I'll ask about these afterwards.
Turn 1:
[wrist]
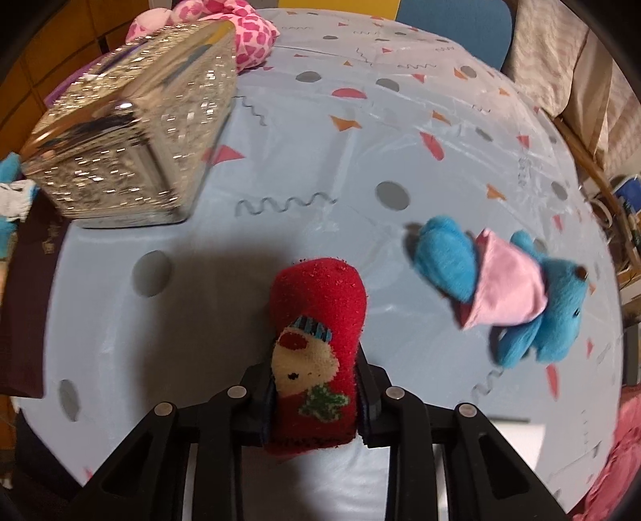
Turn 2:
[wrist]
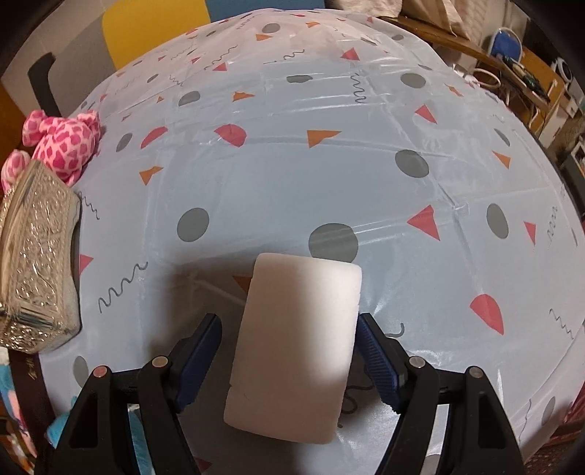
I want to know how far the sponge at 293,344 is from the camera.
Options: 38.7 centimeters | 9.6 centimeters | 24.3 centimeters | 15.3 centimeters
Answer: 9.6 centimeters
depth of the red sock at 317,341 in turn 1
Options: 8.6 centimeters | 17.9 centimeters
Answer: 8.6 centimeters
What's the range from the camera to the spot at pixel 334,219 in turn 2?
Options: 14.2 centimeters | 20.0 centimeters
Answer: 14.2 centimeters
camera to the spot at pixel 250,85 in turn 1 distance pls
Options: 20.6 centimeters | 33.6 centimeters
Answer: 20.6 centimeters
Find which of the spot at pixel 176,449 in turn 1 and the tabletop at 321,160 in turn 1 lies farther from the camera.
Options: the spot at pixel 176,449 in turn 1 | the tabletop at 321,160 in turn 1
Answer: the tabletop at 321,160 in turn 1
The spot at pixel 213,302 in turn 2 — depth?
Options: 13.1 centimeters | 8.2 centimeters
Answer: 13.1 centimeters
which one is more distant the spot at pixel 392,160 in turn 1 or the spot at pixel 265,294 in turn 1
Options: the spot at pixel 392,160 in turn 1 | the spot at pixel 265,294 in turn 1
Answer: the spot at pixel 392,160 in turn 1
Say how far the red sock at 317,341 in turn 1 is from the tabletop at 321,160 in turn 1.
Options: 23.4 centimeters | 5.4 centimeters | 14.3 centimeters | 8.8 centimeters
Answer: 14.3 centimeters
